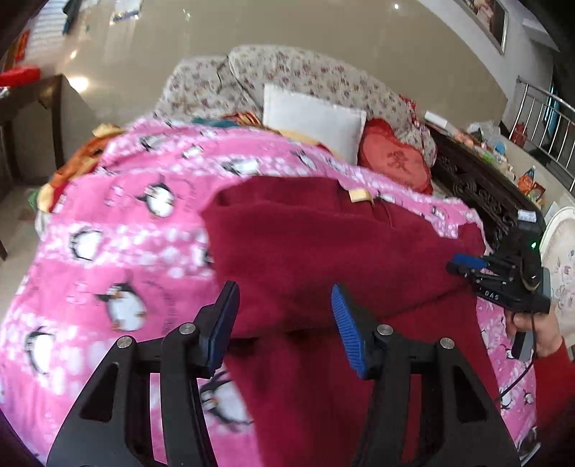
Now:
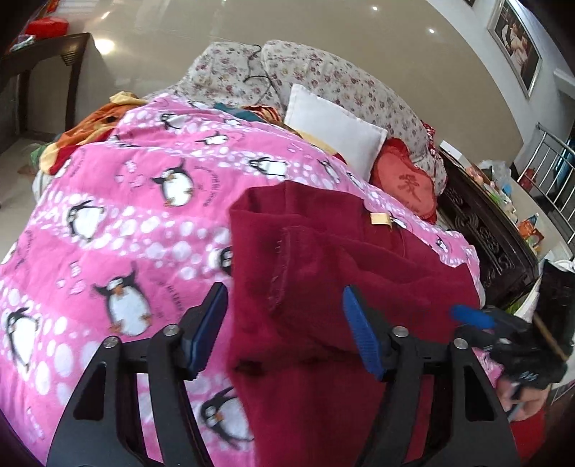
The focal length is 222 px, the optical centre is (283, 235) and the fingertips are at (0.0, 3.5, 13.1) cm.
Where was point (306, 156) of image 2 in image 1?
[279, 150]
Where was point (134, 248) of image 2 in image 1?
[129, 259]
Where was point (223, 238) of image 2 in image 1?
[204, 237]
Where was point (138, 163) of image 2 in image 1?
[124, 187]
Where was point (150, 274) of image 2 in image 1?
[143, 278]
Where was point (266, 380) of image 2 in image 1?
[256, 359]
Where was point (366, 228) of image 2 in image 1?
[345, 207]
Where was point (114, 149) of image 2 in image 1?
[102, 179]
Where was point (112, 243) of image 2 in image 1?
[110, 259]
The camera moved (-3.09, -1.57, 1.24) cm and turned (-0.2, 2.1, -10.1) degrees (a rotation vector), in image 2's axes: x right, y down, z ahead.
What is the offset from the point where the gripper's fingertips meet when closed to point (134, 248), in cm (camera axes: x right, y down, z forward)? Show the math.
In image 1: (129, 259)
Lens distortion: too large to triangulate
Estimated depth: about 16.0 cm
Right of the camera: about -12.8 cm
Down from the camera: about 1.1 cm
From the fingertips = (right, down, depth) - fingertips = (-12.8, 1.1, 16.0) - (0.0, 3.5, 13.1) = (-12.8, -2.4, 2.9) cm
Is that point where the fingertips would close? no
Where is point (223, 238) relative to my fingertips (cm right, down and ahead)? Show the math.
In image 1: (204, 237)
Lens distortion: too large to triangulate
Estimated depth: about 20.1 cm
Right of the camera: about -5.6 cm
Down from the camera: about 0.3 cm
From the fingertips = (right, down, depth) - fingertips = (-5.6, 0.3, 20.1) - (0.0, 3.5, 13.1) = (-5.6, -3.2, 7.0) cm
Is that point where the fingertips would close? no
